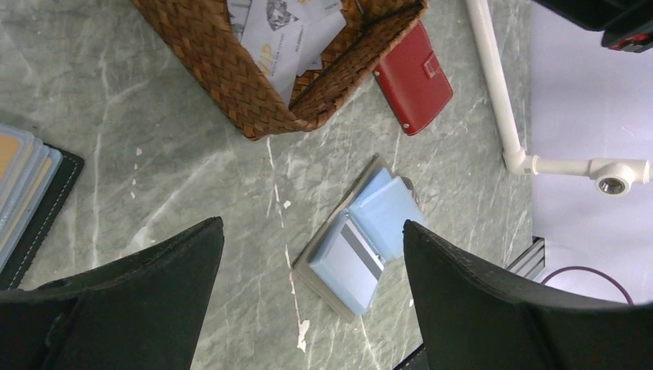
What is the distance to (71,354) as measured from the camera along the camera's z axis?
0.06 metres

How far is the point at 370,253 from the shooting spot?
0.36 m

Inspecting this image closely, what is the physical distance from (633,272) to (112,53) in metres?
0.89

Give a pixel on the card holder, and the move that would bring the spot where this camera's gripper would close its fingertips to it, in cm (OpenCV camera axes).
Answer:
(390, 212), offset (7.4, 0.9, 20.3)

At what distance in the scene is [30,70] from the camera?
188 mm

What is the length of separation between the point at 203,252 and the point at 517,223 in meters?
0.68

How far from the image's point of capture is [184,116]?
9.53 inches

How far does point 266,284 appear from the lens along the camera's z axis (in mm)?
297

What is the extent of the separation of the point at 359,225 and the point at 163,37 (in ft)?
0.79

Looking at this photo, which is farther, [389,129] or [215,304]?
[389,129]

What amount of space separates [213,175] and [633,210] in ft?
2.49

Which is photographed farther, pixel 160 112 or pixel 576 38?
pixel 576 38

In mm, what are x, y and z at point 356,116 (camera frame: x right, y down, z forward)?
(33, -75, 352)

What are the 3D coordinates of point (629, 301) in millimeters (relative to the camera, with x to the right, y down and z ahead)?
(607, 227, 658)

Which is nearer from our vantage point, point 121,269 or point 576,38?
point 121,269

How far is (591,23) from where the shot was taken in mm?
179

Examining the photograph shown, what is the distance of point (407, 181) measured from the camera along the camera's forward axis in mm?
381

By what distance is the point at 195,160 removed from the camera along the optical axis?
0.25m
